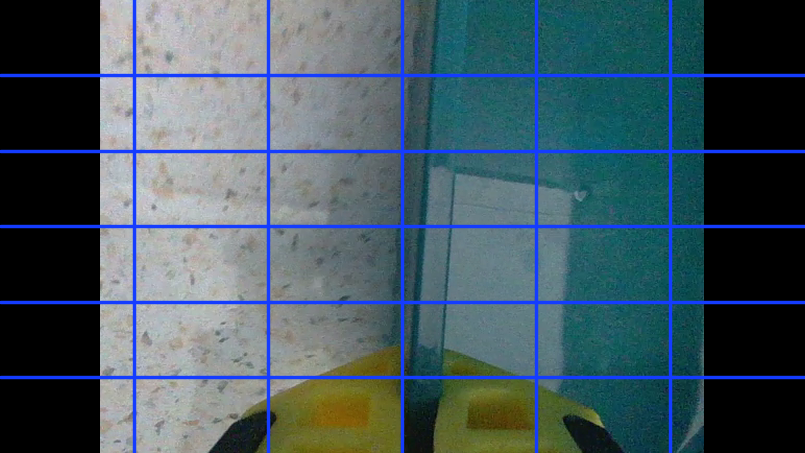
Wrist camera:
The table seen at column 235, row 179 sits 13.0 cm from the camera.
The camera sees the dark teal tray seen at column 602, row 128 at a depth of 15.2 cm.
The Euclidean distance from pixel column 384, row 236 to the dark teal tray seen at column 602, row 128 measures 9.2 cm.
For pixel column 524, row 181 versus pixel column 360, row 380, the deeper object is pixel column 524, row 181.
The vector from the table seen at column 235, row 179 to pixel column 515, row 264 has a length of 10.0 cm.
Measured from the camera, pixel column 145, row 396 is 12.0 cm away.
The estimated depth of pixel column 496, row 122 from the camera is 14.1 cm.
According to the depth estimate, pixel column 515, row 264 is 14.6 cm from the camera.
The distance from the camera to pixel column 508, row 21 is 14.3 cm.
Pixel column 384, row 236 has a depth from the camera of 14.2 cm.
